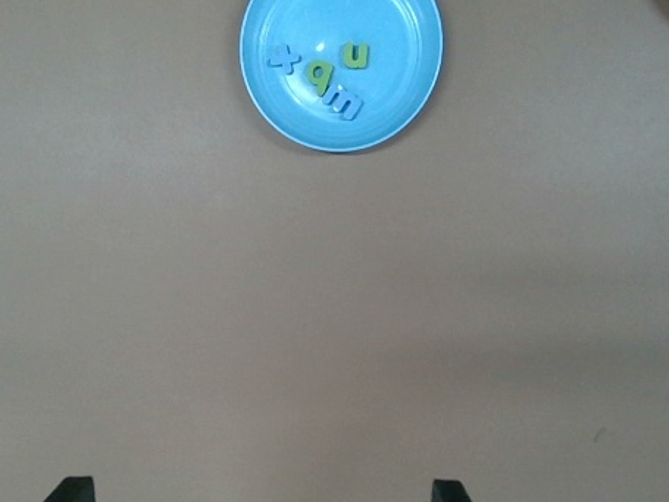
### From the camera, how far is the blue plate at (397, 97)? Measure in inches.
Looks like 23.5 in.

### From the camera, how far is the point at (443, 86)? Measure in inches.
Looks like 23.9 in.

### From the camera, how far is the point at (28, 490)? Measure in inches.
Looks like 25.8 in.

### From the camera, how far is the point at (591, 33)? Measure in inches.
Looks like 23.6 in.

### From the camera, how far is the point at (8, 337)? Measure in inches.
Looks like 25.0 in.

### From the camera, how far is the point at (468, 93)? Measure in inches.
Looks like 23.9 in.

